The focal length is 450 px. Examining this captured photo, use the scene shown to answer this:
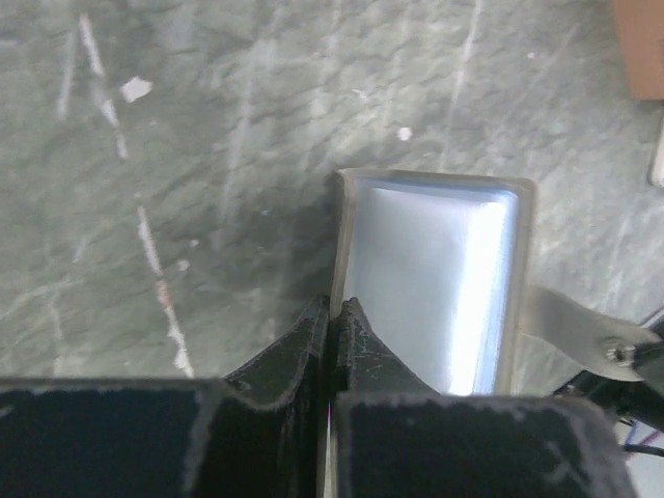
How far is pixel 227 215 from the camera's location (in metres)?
0.17

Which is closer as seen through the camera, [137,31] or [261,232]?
[137,31]

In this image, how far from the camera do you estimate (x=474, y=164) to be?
0.769 ft

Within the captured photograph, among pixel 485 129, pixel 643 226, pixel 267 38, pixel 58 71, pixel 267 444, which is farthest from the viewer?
pixel 643 226

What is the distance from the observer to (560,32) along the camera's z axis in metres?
0.25

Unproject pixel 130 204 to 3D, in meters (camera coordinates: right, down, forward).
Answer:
(-0.066, -0.014, 0.151)

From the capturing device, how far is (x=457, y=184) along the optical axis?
0.17m

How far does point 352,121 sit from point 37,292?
128 mm

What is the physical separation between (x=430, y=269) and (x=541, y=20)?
6.51 inches

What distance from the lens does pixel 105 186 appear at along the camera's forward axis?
0.15m

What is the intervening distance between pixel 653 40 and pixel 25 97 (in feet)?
1.07

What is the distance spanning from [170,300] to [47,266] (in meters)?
0.04

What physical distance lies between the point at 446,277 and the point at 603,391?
29.8 centimetres

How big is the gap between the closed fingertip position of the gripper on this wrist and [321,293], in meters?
0.05

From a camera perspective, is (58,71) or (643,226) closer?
(58,71)

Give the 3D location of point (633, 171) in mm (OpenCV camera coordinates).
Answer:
(234, -60, 332)

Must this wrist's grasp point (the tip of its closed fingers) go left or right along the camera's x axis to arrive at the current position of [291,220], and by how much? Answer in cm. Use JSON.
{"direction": "left", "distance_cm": 1.9}

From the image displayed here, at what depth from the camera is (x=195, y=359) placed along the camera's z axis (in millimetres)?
176

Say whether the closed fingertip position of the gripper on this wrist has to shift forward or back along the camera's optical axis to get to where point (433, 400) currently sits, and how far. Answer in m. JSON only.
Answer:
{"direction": "back", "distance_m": 0.116}

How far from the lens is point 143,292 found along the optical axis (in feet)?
0.52

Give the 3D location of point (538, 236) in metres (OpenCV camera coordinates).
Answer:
(0.135, -0.008, 0.283)

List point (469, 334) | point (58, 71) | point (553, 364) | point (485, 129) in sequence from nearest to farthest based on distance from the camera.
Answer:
point (58, 71) < point (469, 334) < point (485, 129) < point (553, 364)

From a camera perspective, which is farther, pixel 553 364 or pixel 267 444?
pixel 553 364

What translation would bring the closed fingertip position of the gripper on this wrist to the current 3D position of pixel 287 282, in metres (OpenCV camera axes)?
(-0.021, -0.004, 0.041)

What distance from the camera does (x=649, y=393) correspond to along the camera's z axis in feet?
1.23

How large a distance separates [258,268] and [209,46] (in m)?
0.08

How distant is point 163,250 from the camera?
0.525 feet
